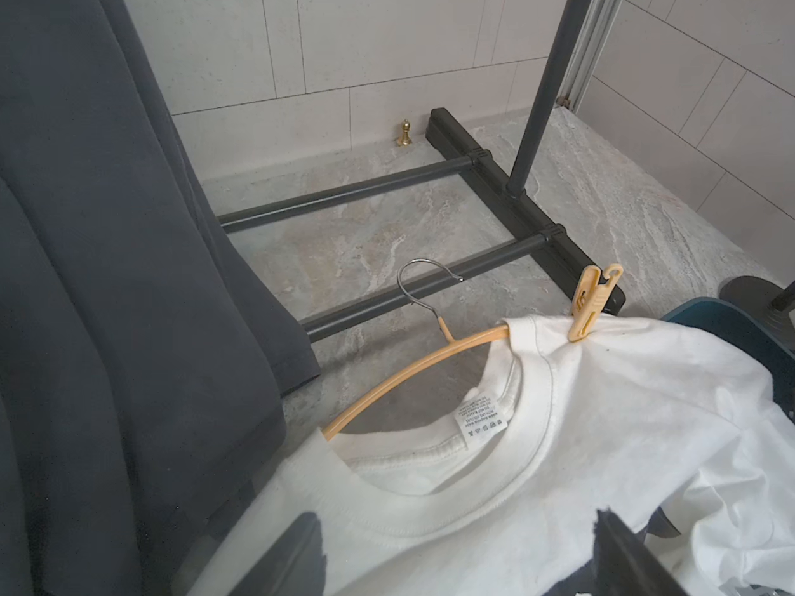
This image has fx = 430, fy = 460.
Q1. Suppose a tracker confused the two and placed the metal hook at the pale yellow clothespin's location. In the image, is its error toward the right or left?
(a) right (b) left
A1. a

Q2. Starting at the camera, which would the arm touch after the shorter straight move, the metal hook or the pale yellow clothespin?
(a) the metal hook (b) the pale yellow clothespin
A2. b

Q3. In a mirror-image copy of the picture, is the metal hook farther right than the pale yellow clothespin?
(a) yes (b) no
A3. a

